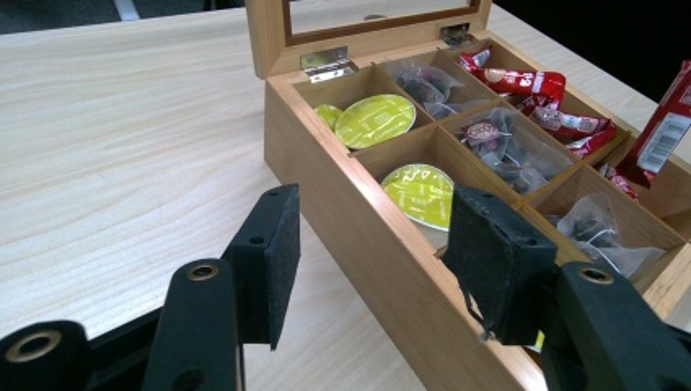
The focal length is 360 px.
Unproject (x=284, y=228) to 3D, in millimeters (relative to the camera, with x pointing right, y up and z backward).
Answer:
(-15, -8, -85)

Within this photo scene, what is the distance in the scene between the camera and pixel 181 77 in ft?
1.055

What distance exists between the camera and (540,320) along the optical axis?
0.247 ft

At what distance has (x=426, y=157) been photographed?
233 mm

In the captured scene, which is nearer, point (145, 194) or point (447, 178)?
point (447, 178)

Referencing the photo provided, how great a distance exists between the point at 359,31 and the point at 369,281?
0.171 m

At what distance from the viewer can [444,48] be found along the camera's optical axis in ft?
0.949

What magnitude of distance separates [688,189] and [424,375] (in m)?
0.224

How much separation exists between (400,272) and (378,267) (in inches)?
0.71

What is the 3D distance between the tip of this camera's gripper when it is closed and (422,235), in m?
0.060

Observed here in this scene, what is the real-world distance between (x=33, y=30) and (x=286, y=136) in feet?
5.371

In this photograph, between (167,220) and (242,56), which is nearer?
(167,220)

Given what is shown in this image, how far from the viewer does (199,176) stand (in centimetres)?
25.6

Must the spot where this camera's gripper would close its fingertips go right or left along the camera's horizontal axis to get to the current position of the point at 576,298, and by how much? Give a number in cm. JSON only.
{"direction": "right", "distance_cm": 3.1}

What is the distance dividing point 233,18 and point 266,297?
41.4 cm

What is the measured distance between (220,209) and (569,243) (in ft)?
0.689

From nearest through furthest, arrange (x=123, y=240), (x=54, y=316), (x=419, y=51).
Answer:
(x=54, y=316)
(x=123, y=240)
(x=419, y=51)

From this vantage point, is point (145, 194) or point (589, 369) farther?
point (145, 194)

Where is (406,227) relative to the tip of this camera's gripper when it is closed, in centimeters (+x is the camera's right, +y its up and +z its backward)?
(1.9, -0.7, -5.4)

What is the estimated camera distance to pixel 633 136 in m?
0.257

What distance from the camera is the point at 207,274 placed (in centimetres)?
6.9

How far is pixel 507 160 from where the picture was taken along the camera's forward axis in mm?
242

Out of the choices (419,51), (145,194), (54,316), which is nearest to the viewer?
(54,316)

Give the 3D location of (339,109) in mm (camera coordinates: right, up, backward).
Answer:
(-4, 63, -261)

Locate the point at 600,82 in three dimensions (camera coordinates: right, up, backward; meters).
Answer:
(0.339, 0.151, -0.467)

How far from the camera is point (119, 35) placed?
13.60 inches

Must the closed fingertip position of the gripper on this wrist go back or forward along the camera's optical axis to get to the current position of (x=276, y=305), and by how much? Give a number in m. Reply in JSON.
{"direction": "back", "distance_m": 0.037}
